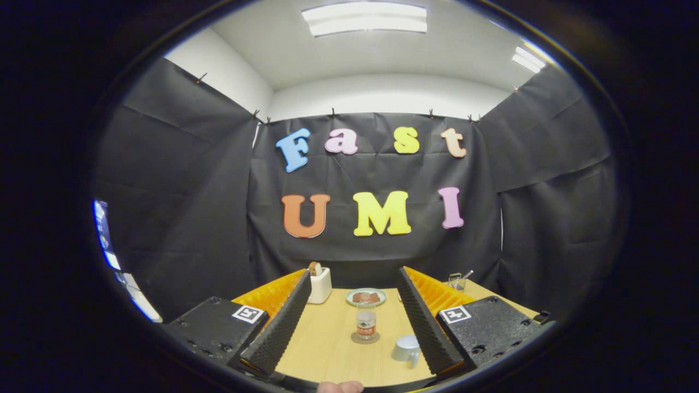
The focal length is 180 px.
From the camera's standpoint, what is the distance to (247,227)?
1045mm

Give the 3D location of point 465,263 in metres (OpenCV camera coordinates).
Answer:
(0.744, 0.462, 0.974)

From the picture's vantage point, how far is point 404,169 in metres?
1.16

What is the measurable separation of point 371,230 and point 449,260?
56.5cm

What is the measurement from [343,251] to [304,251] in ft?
0.76

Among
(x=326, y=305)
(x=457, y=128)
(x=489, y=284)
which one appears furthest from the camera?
(x=457, y=128)

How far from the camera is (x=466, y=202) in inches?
42.24

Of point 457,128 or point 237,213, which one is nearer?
point 237,213

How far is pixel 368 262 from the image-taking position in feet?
3.26

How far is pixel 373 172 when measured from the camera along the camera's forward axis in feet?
3.77

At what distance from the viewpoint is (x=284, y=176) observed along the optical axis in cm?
115.5

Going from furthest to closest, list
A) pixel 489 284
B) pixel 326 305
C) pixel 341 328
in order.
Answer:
pixel 489 284, pixel 326 305, pixel 341 328

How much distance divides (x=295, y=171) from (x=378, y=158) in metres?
0.57

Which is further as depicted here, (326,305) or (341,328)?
(326,305)

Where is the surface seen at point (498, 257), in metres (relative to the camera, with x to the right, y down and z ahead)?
(1.077, 0.469, 0.958)

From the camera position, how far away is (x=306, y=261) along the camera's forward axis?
1003 millimetres

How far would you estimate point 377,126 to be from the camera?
1.24 meters

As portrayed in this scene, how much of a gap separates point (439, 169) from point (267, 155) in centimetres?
125.2

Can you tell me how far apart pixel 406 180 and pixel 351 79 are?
1860mm

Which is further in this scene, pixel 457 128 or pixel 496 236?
pixel 457 128

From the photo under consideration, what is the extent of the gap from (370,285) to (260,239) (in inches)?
30.49

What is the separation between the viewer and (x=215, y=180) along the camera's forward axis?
84.2cm

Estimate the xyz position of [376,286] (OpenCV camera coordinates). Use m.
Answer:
(0.130, 0.570, 0.962)
